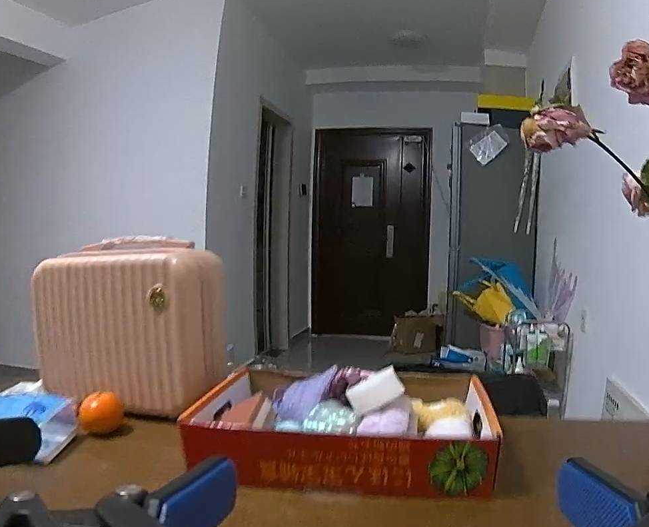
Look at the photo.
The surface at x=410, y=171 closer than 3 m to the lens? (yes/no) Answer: no
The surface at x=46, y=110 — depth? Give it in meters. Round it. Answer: 3.2 m
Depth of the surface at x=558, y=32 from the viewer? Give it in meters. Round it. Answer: 2.2 m
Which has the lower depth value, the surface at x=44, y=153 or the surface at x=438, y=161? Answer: the surface at x=44, y=153
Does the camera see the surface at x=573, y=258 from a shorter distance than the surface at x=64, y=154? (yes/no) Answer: yes
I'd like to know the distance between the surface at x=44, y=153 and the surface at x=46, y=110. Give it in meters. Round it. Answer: 0.3 m
